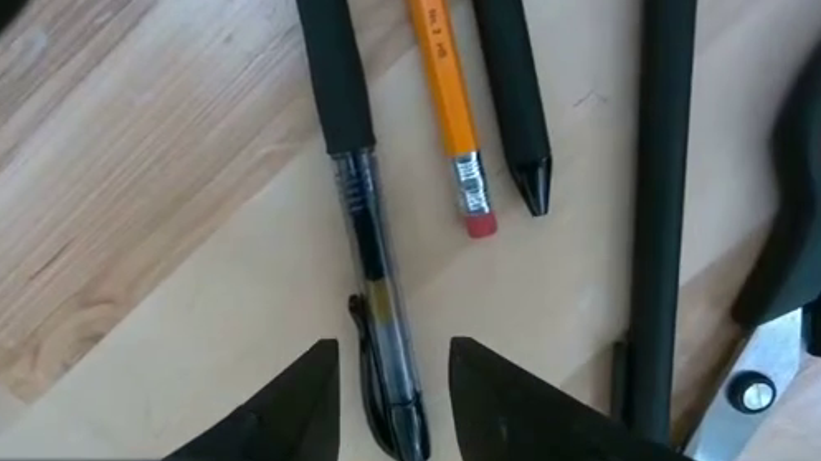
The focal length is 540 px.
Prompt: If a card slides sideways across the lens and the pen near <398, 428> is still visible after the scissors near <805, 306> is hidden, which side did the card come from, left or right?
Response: right

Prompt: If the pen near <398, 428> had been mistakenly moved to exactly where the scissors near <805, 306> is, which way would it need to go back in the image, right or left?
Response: left

